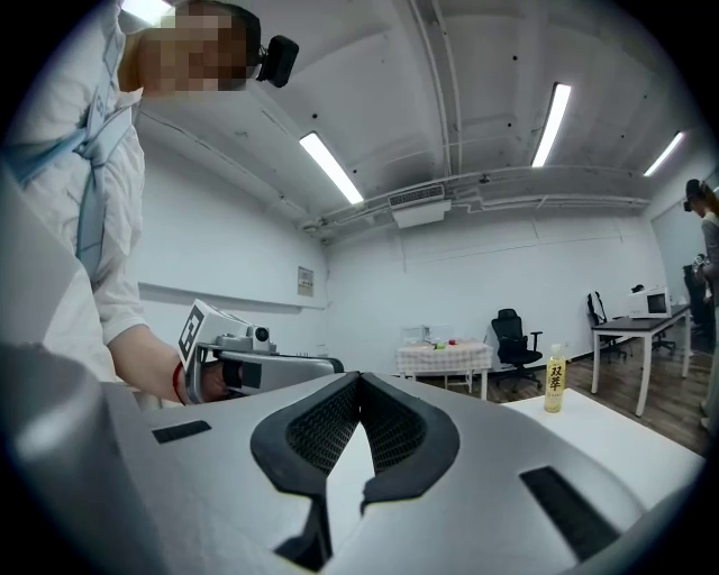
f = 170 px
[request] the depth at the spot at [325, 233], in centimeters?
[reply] 354.3 centimeters
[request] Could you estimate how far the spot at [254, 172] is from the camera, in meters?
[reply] 1.788 meters
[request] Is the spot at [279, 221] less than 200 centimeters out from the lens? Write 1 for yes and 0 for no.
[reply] 0
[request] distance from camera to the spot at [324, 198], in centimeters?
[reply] 280.2 centimeters
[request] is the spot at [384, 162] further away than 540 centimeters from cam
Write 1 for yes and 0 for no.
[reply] 0
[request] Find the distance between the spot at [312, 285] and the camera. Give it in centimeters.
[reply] 339.2 centimeters
